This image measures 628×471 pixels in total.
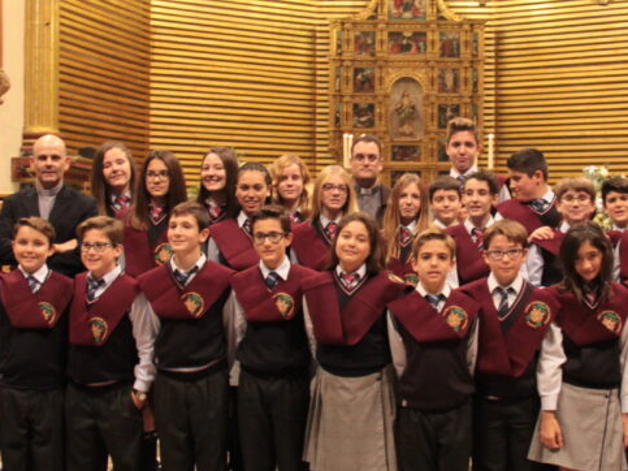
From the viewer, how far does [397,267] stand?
14.1ft

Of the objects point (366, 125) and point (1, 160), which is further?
point (366, 125)

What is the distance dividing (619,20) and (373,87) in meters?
3.37

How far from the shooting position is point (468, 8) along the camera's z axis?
46.5 feet

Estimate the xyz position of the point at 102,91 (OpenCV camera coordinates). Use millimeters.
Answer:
(-2541, -1739, 12904)

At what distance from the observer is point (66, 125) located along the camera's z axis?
1219 cm

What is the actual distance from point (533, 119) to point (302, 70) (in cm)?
324

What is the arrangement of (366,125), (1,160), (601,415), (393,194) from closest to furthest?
(601,415)
(393,194)
(1,160)
(366,125)

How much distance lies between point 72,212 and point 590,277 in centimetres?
239

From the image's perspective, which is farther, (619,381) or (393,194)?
(393,194)

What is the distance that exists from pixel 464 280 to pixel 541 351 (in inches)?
27.5

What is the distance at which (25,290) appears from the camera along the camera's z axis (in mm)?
4224

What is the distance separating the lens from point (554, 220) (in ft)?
15.3

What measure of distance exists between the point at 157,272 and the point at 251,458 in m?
0.81

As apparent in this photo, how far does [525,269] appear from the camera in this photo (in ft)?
14.6

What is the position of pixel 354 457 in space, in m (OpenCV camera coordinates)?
(0.15, 0.82, 3.87)

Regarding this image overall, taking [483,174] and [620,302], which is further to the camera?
[483,174]

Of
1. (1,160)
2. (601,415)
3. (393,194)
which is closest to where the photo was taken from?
(601,415)

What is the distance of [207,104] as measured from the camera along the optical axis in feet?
45.8

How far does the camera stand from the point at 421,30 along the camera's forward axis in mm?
13777

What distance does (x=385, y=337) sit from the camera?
397 cm

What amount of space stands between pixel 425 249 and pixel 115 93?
9937mm

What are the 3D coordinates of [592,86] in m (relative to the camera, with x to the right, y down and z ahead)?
(3.70, -1.98, 13.53)
